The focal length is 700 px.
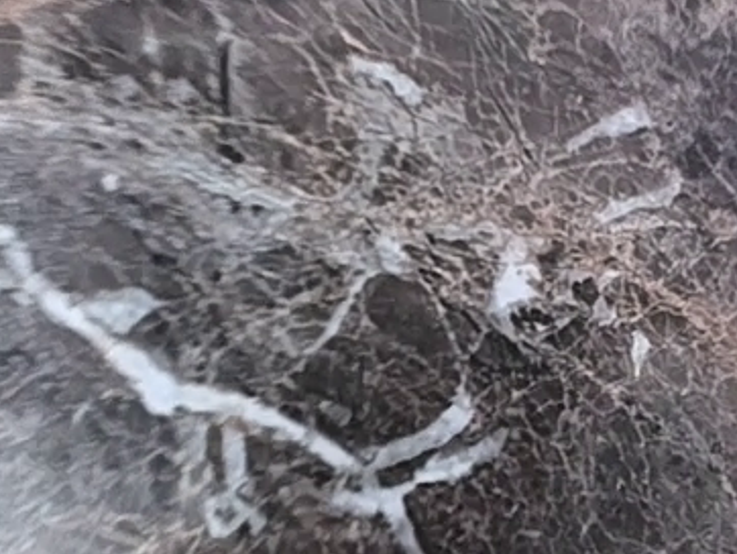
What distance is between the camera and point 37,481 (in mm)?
117

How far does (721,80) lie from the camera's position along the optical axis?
14.8cm

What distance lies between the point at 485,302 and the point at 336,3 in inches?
2.64

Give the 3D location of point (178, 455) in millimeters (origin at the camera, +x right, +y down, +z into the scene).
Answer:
(-35, 32, 121)

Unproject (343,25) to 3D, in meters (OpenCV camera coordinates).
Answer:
(-0.005, -0.051, 0.135)

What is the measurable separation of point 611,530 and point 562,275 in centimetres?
5.3

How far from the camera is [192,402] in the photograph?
0.123 meters

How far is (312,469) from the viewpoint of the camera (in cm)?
12.4

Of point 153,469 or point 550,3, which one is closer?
point 153,469

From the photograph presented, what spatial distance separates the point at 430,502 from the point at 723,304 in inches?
3.04

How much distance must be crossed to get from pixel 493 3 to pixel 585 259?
5.7 centimetres

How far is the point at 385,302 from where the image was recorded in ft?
0.426

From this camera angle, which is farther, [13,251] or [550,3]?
[550,3]

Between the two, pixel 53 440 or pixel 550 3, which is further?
pixel 550 3

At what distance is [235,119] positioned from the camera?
5.12 inches

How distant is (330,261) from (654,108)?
0.262 ft

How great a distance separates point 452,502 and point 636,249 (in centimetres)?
6.4

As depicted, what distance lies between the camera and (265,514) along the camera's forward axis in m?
0.122

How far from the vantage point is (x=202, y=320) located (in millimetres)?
125

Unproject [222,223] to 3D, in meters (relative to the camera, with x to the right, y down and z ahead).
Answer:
(-0.027, -0.010, 0.127)

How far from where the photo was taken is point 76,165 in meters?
0.125
